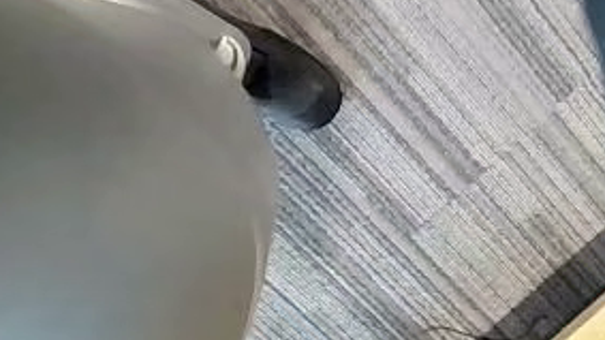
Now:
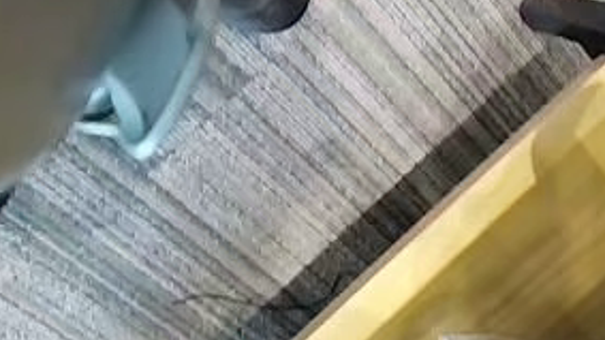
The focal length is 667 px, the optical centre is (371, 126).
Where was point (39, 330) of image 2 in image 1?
out of view
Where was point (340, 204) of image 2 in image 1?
[540, 262]
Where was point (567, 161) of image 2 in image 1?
out of view
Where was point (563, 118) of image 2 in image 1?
out of view
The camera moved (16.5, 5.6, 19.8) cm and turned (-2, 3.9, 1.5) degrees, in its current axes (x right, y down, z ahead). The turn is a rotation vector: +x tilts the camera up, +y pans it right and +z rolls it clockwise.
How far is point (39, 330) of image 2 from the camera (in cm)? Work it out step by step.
Same point in image 1: out of view, so can't triangulate
Estimated depth ≈ 51.4 cm
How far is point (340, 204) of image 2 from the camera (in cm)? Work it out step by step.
Same point in image 1: (540, 262)
Lens distortion: small
Without the rotation = (540, 262) rotated by (2, -3.9, -1.5) degrees = (495, 232)
Shift in x = 495 - 340 = 155 px
Pixels from centre = 495 - 371 = 124 px
Depth = (focal length × move right - pixels from centre × move ahead) / shift = (667 × 16.5 - 124 × 19.8) / 155 = (11005.5 - 2455.2) / 155 = 8550.3 / 155 = 55.2 cm
